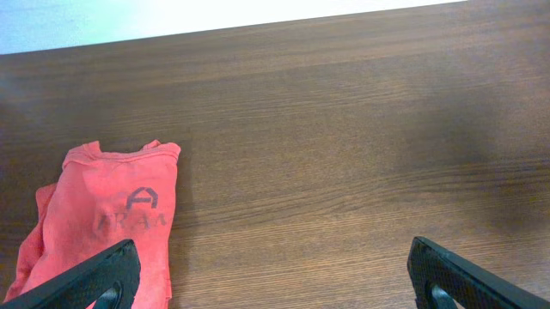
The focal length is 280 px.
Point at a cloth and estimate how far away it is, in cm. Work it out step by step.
Pixel: (107, 204)
Edges: (39, 218), (170, 227)
Apparent size = sqrt((170 - 39)^2 + (227 - 218)^2) = 131 px
Physical size ≈ 15.9 cm
Depth = focal length * physical size / apparent size = 280 * 15.9 / 131 = 34.0 cm
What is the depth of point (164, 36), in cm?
56.2
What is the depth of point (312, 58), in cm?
50.8
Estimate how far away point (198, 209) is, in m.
0.361
